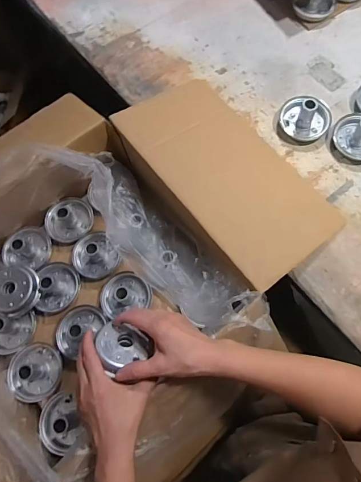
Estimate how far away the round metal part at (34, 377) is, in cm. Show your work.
Endpoints: (34, 344), (34, 403)
Actual size ≈ 10.0 cm
Size in the image = 403 - 344 = 59 px
Focal length ≈ 340 px
Depth = focal length · actual size / size in the image = 340 · 10.0 / 59 = 57.6 cm
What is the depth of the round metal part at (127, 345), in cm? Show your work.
Endpoints: (102, 364), (151, 338)
Actual size ≈ 7.8 cm
Size in the image = √((151 - 102)² + (364 - 338)²) = 55 px
Depth = focal length · actual size / size in the image = 340 · 7.8 / 55 = 48.2 cm
